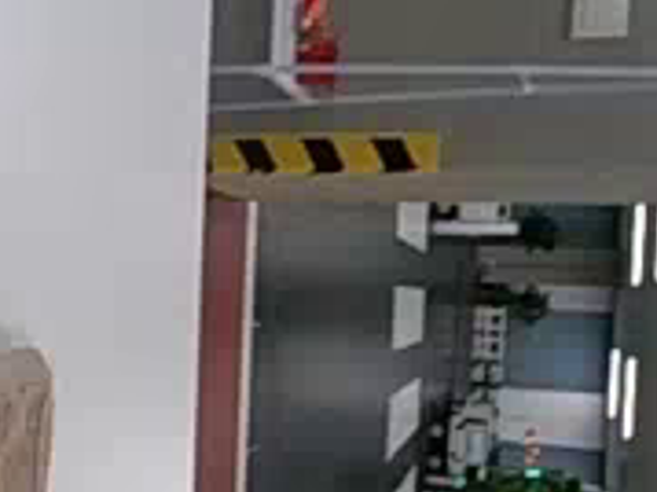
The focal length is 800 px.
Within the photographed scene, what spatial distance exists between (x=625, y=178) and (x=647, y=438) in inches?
315.01

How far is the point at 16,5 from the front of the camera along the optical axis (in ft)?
1.176

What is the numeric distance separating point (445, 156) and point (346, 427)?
325.1 centimetres

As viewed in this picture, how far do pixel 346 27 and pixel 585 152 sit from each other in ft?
2.242

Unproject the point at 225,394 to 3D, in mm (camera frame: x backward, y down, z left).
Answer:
(-2976, 568, 396)

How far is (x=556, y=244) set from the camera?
11.080 metres

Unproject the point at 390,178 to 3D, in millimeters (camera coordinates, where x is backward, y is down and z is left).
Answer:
(-2234, -182, -163)

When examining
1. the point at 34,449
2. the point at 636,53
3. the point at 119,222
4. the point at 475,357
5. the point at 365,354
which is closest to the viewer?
the point at 34,449

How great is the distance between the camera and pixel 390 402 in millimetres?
6593

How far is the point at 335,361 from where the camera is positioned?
4.686 meters

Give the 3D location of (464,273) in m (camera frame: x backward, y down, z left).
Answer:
(-11.335, 0.405, -1.850)

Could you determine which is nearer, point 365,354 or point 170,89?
point 170,89

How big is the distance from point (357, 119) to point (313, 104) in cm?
12.0

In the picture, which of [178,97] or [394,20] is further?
[394,20]

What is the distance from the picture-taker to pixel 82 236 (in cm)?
41.2

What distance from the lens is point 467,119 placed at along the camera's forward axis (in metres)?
2.055

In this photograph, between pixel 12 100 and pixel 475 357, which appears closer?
pixel 12 100

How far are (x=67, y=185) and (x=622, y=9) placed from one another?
185.2cm

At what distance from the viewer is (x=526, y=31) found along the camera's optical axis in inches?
80.37

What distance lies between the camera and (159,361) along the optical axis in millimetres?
501

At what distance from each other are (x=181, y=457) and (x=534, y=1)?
70.09 inches

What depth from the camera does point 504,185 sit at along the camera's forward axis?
2395 mm

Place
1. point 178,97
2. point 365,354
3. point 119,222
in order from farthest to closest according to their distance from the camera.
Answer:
1. point 365,354
2. point 178,97
3. point 119,222
